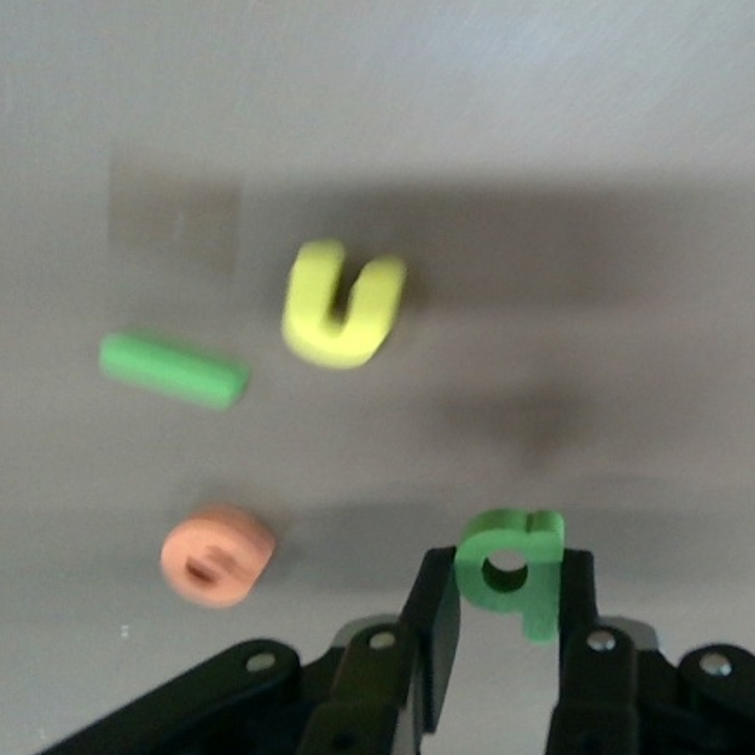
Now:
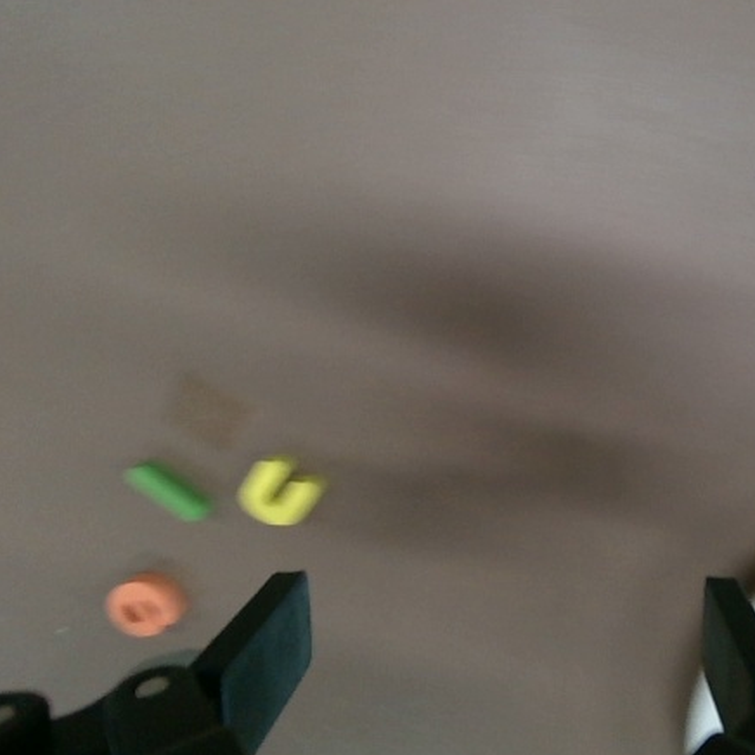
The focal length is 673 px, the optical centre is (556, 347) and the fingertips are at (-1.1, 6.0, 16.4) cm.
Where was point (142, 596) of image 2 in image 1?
[205, 544]
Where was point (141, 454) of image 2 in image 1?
[111, 321]
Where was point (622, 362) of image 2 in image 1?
out of view
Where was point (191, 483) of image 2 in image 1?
[201, 345]
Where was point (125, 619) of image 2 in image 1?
[197, 585]
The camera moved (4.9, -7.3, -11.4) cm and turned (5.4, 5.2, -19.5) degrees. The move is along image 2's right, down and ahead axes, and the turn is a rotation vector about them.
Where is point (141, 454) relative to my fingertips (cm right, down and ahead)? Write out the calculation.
Match in image 1: (111, 321)
Lens distortion: small
Without the rotation = (111, 321) rotated by (-5.4, -5.2, 19.5) degrees = (50, 218)
Parallax in y = 218 - 454 = -236 px
Pixels from centre = 218 - 347 = -129 px
Depth = (focal length * move down - pixels from centre * move ahead) / parallax = (673 * (-7.3) - (-129) * (-11.4)) / (-236) = (-4912.9 - 1470.6) / (-236) = -6383.5 / (-236) = 27.0 cm
Right of the camera: about -16.9 cm
Down from the camera: about 4.4 cm
Offset = (right, down, depth) - fingertips = (-16.9, 4.4, 27.0) - (-1.1, 6.0, 16.4) = (-15.8, -1.6, 10.6) cm
Is that point where the fingertips would close? no
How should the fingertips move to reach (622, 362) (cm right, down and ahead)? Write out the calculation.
Match in image 1: out of view, so can't triangulate
Estimated depth: about 25.7 cm
Right of the camera = (x - centre x) * depth / focal length = (622 - 556) * 25.7 / 673 = 2.5 cm
Down from the camera = (y - centre y) * depth / focal length = (362 - 347) * 25.7 / 673 = 0.6 cm
Offset = (right, down, depth) - fingertips = (2.5, 0.6, 25.7) - (-1.1, 6.0, 16.4) = (3.6, -5.4, 9.3) cm
Is that point where the fingertips would close? no
